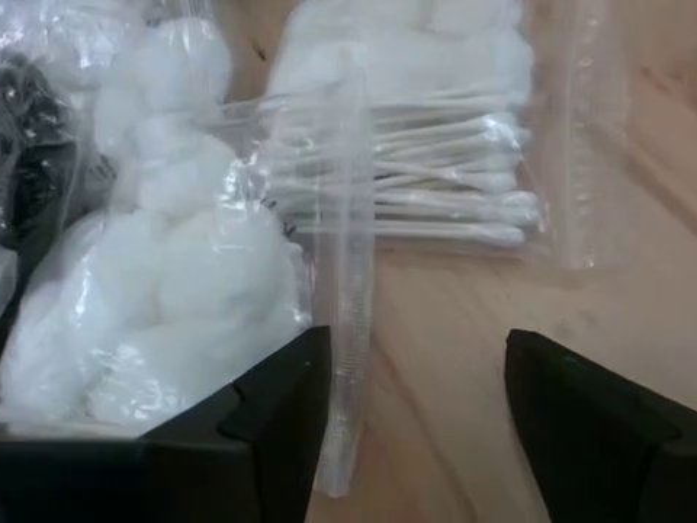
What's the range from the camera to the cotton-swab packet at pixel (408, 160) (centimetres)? 12.5 cm or so.
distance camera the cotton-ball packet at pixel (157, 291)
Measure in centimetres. It's roughly 11.2 cm from the lens.
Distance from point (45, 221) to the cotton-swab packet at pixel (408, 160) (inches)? Approximately 4.3 in.
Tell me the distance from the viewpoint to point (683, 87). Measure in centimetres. Its depth is about 12.1 cm.
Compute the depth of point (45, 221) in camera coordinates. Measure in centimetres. Somewhere near 14.4 cm.
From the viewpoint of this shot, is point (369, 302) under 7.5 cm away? nope
